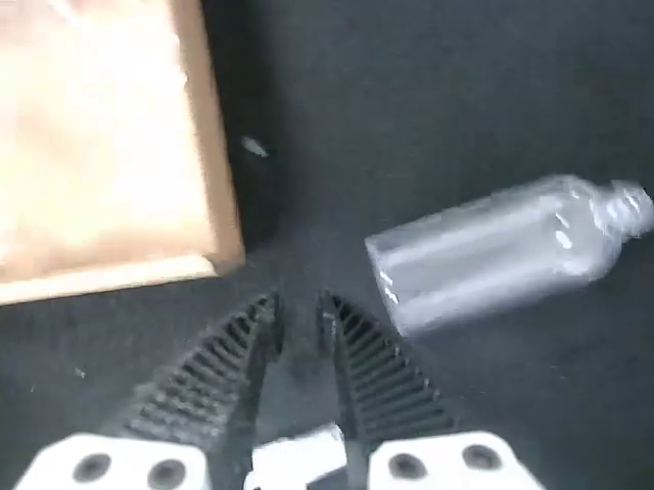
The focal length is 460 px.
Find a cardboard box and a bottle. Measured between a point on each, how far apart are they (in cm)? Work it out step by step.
Cardboard box: pixel (117, 198), depth ≈ 22.6 cm
Bottle: pixel (539, 239), depth ≈ 20.2 cm
Gap across the image ≈ 19.4 cm
Depth gap = 22.6 - 20.2 = 2.4 cm
Straight-line distance = √(gap across the image² + depth gap²) = √(19.4² + 2.4²) = 19.5 cm
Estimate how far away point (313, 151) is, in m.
0.214
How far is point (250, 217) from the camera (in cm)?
21.9
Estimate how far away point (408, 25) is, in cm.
20.7
